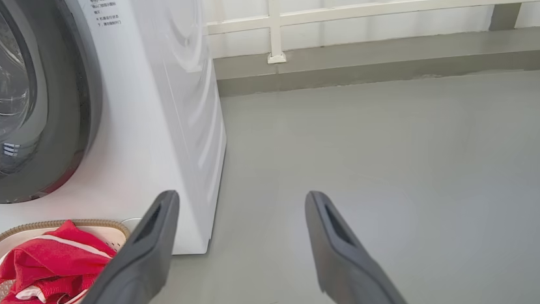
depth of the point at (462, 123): 39.9 in.
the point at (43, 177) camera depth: 17.7 in.
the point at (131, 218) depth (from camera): 21.9 in.
